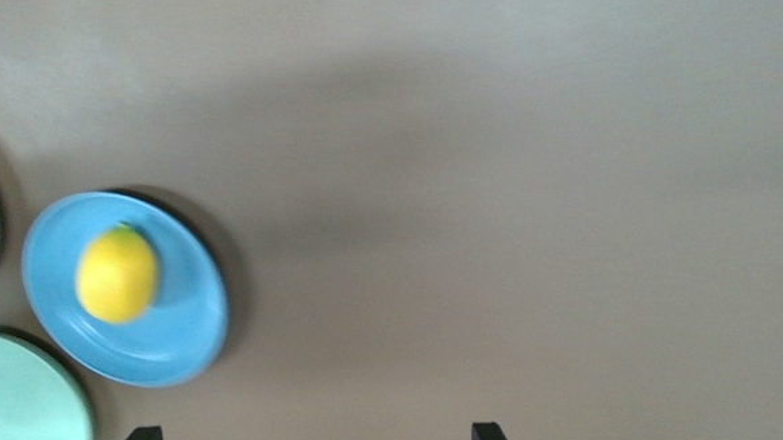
Q: Under 230 mm from my fingertips to the blue plate at (159, 350)?
A: No
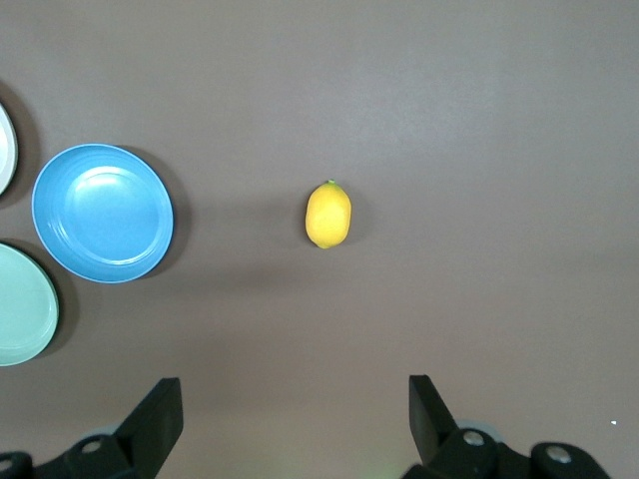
Q: Under 100 mm from my fingertips to the lemon at (329, 202)?
A: No
